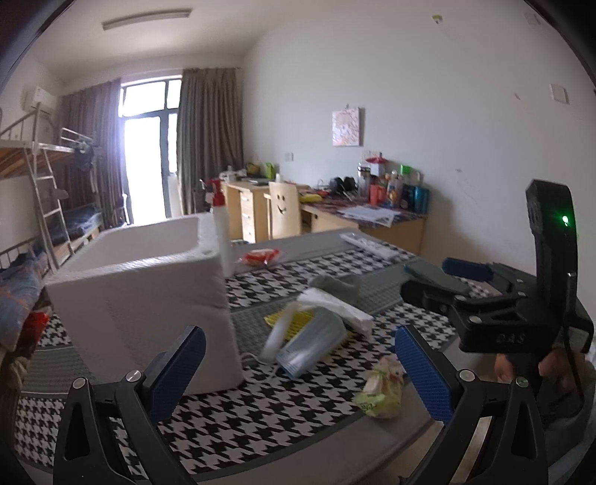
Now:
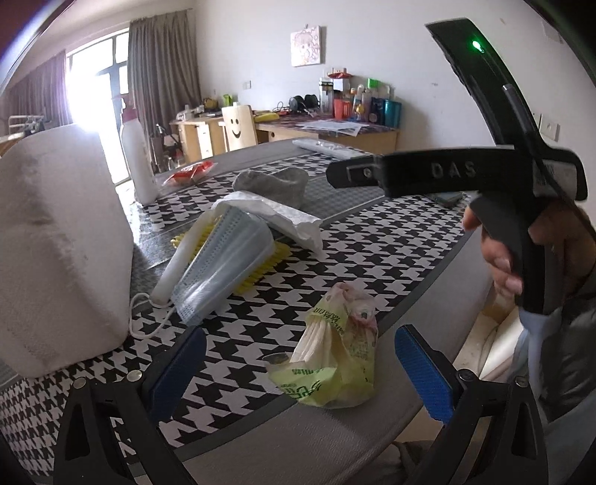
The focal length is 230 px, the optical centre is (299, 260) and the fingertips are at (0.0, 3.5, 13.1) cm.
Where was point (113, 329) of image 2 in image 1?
[237, 375]
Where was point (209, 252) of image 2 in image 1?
[307, 334]
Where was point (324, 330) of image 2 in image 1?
[379, 378]
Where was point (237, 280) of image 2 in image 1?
[324, 352]
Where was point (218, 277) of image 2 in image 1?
[315, 350]
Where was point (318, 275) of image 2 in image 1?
[369, 351]
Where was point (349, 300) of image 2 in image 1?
[390, 365]
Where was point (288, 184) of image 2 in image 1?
[349, 287]
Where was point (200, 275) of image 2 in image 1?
[300, 347]
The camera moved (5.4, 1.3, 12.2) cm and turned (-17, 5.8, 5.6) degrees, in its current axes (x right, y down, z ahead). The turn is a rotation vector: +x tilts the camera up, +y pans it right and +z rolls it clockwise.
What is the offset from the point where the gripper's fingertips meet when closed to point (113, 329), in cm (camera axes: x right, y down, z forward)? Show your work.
Same point in image 1: (237, 375)
Lens distortion: too large to triangulate
Depth by eye ≈ 11.9 cm
Right of the camera ≈ -13.3 cm
Down from the camera ≈ 4.9 cm
Offset = (right, down, depth) - fingertips = (-13.3, 4.9, 11.9) - (0.0, 3.5, 13.1) = (-13.3, 1.4, -1.2) cm
Would closing now pinch that exact spot? no
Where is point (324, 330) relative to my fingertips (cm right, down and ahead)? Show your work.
Same point in image 1: (379, 378)
Lens distortion: too large to triangulate
Depth by eye ≈ 11.2 cm
Right of the camera = (x - centre x) × depth / focal length = (324 - 299) × 11.2 / 230 = 1.2 cm
Down from the camera = (y - centre y) × depth / focal length = (330 - 260) × 11.2 / 230 = 3.4 cm
Offset = (right, down, depth) - fingertips = (1.2, 3.4, 11.2) - (0.0, 3.5, 13.1) = (1.2, -0.1, -1.9) cm
Would closing now pinch that exact spot? yes
